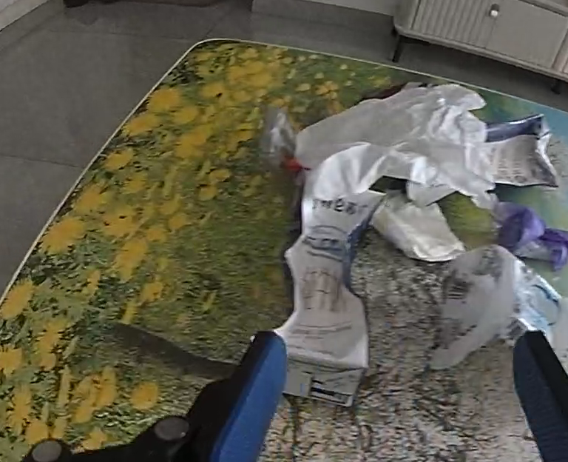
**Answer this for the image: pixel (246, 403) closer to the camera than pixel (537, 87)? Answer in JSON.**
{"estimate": true}

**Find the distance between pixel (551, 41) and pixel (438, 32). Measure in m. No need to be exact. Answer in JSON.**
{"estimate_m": 0.4}

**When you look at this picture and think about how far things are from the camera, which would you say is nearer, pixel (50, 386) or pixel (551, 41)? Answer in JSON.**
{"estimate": "pixel (50, 386)"}

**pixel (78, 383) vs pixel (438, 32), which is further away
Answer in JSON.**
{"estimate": "pixel (438, 32)"}

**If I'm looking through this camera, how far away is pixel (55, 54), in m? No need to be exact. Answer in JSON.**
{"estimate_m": 1.5}

